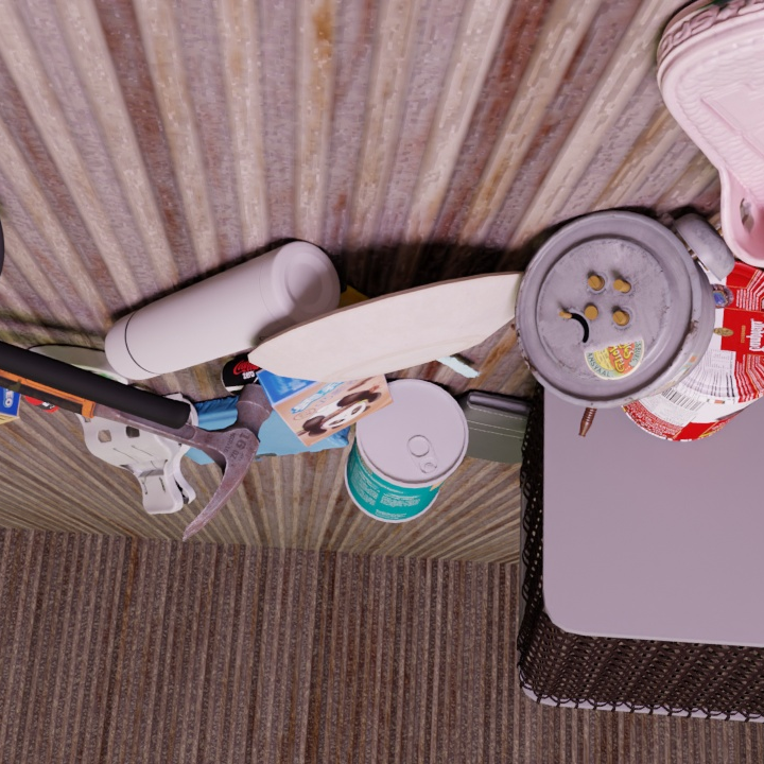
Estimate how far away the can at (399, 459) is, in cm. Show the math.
Edge pixels: (445, 390), (361, 511)
True size parallel to the image plane ≈ 14.0 cm
Apparent size = √((445 - 361)² + (511 - 390)²) = 147 px
Focal length ≈ 970 px
Distance from the camera = focal length × true size / apparent size = 970 × 14.0 / 147 = 92.4 cm
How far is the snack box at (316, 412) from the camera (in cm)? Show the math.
Edge pixels: (263, 390), (390, 395)
True size parallel to the image plane ≈ 10.3 cm
Apparent size = √((390 - 263)² + (395 - 390)²) = 127 px
Distance from the camera = focal length × true size / apparent size = 970 × 10.3 / 127 = 78.7 cm
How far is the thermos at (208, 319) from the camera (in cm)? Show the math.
Edge pixels: (109, 363), (334, 266)
True size parallel to the image plane ≈ 16.7 cm
Apparent size = √((334 - 109)² + (363 - 266)²) = 245 px
Distance from the camera = focal length × true size / apparent size = 970 × 16.7 / 245 = 66.1 cm
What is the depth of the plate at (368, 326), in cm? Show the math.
Edge pixels: (250, 362), (517, 296)
True size parallel to the image plane ≈ 17.3 cm
Apparent size = √((517 - 250)² + (362 - 296)²) = 275 px
Distance from the camera = focal length × true size / apparent size = 970 × 17.3 / 275 = 61.0 cm
